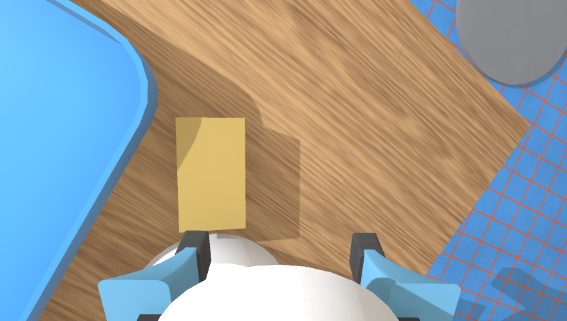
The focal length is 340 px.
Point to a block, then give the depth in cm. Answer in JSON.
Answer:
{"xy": [210, 173], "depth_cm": 19.4}

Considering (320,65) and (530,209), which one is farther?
(530,209)

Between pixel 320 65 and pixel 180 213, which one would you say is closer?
pixel 180 213

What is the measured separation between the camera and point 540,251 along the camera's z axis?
28.4 cm

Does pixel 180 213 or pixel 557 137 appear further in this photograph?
pixel 557 137

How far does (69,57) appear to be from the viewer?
189 millimetres

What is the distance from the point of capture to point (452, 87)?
248 mm

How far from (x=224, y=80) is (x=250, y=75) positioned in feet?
0.055

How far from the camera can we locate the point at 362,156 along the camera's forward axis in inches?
9.38

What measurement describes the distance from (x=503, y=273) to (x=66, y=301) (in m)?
0.319

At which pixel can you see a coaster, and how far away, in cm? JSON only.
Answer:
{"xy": [512, 37], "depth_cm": 25.0}

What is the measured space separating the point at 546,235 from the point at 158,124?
12.46 inches

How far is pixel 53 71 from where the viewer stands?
0.617 ft

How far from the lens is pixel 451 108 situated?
0.819ft

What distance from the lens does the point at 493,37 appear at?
24.6 cm

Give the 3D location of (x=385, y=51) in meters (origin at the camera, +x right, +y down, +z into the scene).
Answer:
(0.070, -0.075, 0.233)

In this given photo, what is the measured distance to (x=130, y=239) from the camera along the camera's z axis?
0.689 feet

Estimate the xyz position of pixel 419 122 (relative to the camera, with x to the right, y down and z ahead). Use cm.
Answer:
(9.8, -2.8, 24.5)

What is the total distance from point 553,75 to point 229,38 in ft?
0.827
